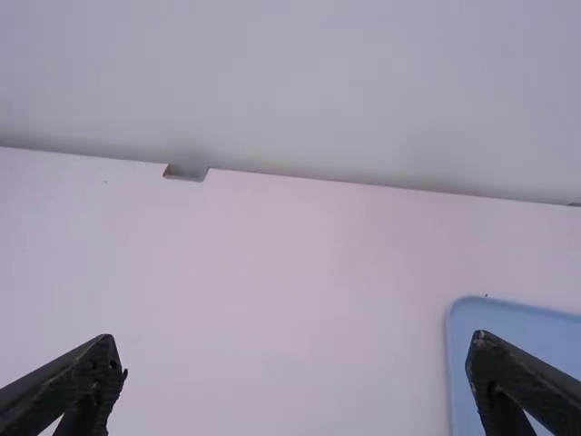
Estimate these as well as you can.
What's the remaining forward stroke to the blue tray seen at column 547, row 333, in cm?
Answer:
approx. 21.3 cm
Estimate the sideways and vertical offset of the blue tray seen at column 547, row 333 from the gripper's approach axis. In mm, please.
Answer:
right by 267 mm / down by 194 mm
